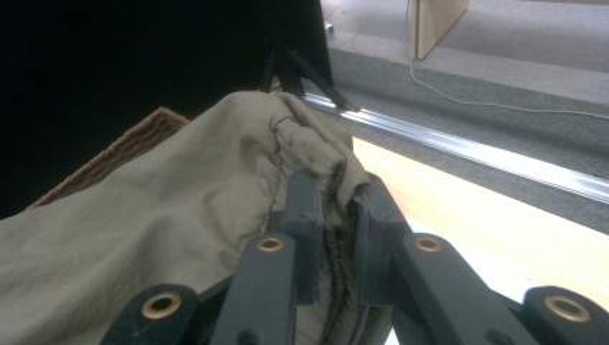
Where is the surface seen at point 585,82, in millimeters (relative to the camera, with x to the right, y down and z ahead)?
(1184, -378, 1306)

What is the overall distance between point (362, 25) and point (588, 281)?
2047mm

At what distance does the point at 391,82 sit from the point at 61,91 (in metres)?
1.377

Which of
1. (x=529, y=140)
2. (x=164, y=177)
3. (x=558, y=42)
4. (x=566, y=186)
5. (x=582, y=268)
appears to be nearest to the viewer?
(x=164, y=177)

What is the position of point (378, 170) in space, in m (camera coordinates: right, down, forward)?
(0.109, -0.003, 0.457)

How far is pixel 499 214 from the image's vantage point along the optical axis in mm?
373

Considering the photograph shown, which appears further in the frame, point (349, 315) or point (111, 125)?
point (111, 125)

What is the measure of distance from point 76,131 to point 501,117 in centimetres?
159.8

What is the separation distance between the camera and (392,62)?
1.707 meters

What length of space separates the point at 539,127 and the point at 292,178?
146.5 centimetres

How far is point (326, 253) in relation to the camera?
0.095 meters

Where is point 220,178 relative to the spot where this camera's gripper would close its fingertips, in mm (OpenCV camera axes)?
(-55, -3, 59)

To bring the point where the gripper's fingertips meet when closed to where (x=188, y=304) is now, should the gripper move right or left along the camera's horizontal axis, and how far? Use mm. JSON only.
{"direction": "left", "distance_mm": 30}

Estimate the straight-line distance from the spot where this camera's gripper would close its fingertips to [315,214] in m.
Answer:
0.034

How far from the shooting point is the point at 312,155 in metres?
0.108

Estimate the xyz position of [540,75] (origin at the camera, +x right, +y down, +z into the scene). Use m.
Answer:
(1.065, -0.436, 1.393)

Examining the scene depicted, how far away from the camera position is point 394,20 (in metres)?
1.984

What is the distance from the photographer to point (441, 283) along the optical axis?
0.192 feet

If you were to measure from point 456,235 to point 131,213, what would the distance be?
13.44 inches

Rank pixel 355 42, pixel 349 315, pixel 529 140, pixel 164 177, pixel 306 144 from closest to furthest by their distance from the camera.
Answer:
pixel 349 315 < pixel 306 144 < pixel 164 177 < pixel 529 140 < pixel 355 42

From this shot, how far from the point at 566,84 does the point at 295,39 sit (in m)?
1.186

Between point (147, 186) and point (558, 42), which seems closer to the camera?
point (147, 186)

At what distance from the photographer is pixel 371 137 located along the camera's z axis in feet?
4.565

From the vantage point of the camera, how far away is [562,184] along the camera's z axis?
104.2 cm

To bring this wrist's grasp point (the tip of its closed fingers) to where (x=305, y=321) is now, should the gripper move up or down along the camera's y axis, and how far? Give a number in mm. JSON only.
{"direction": "down", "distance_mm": 37}

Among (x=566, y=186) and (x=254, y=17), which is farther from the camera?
(x=254, y=17)

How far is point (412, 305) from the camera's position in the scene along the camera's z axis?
62mm
